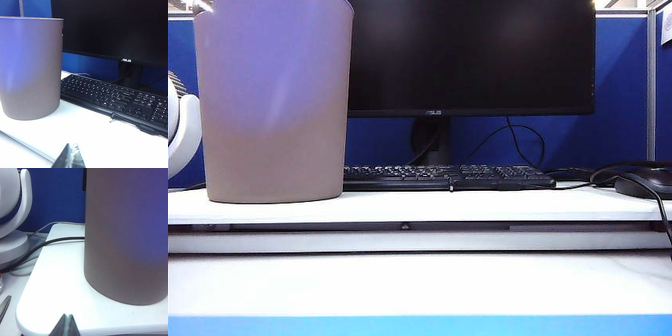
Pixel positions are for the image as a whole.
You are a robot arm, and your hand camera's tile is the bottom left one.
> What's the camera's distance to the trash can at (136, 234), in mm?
187 mm.
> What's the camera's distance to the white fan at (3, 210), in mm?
354 mm.
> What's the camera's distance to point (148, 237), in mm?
186 mm.
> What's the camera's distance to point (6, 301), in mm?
306 mm.
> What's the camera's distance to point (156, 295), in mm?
242 mm.
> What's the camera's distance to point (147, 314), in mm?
235 mm.
